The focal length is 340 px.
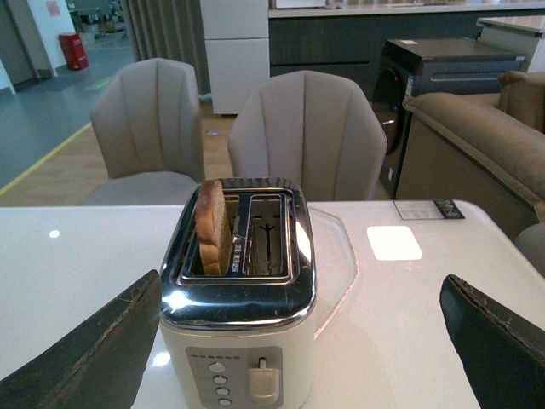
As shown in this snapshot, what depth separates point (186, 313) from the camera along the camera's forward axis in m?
0.288

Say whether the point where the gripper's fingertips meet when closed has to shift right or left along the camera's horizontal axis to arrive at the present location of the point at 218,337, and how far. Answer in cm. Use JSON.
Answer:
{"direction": "left", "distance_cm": 5.3}

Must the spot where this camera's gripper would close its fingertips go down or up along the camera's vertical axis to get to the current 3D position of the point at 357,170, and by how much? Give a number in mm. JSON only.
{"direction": "up", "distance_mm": 146}

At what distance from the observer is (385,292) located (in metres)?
0.552

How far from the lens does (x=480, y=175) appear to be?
1.263 metres

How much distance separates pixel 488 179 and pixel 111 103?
1479mm

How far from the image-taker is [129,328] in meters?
0.079

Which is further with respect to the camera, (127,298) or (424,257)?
(424,257)

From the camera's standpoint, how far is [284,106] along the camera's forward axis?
43.68 inches

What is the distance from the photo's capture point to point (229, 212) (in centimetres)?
43.9

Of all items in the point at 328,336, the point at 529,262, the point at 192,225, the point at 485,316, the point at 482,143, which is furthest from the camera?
the point at 482,143

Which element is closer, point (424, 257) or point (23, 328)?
point (23, 328)

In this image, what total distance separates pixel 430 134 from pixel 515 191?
640 mm

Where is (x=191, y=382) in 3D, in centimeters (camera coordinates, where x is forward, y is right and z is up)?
(32.4, -7.8, -16.8)

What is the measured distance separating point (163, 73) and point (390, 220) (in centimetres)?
110.1

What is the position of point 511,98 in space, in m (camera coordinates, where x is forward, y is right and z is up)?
(1.536, 1.093, 0.503)

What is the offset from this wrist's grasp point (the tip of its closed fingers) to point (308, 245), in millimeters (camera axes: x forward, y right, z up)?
(261, 31, -17)

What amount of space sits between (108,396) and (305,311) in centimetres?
23.5

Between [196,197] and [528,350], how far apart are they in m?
0.410

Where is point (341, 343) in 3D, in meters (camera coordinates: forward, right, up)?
(0.475, 0.096, -0.191)

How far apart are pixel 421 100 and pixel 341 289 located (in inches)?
56.69

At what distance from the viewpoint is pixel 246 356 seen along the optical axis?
0.294 meters

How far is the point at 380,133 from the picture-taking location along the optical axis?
1.059 metres

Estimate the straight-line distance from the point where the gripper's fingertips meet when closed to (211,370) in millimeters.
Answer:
248

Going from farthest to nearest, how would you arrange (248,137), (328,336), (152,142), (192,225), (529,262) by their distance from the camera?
(152,142), (248,137), (529,262), (328,336), (192,225)

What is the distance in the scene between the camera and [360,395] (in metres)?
0.415

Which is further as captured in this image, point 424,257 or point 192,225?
point 424,257
